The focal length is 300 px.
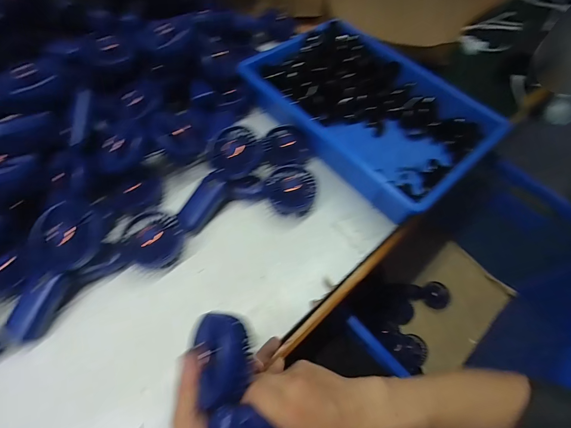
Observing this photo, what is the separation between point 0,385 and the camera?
37.0 centimetres

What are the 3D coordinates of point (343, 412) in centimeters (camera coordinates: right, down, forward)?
(5.5, 19.0, 28.8)

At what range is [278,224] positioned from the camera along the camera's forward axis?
1.612ft

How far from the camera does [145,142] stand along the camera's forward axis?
1.435ft

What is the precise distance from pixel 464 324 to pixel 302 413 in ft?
3.27

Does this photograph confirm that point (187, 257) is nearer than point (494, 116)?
Yes

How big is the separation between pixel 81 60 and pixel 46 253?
306 mm

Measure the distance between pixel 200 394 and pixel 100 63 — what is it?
51.6 cm

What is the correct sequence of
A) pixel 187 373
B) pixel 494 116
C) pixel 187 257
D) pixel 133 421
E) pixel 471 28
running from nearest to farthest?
pixel 187 373, pixel 133 421, pixel 187 257, pixel 494 116, pixel 471 28

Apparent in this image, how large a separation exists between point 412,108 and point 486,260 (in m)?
0.79

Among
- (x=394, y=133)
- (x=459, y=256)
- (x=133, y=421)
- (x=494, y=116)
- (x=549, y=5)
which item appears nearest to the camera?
(x=133, y=421)

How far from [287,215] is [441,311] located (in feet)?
2.86

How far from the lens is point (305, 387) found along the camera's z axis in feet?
0.95

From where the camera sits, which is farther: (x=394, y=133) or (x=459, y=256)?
(x=459, y=256)

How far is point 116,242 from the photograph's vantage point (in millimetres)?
428

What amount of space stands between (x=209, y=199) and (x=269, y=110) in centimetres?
24.6

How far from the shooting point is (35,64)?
0.43 metres

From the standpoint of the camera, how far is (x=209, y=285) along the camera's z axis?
1.462 feet

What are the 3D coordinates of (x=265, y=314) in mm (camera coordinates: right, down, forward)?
(-29, 146, 433)

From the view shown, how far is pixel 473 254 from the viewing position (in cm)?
110.6

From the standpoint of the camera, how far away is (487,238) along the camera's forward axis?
1050 millimetres

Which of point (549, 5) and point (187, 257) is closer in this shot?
point (187, 257)

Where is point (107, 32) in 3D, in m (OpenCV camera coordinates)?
(-0.309, -0.315, 0.520)
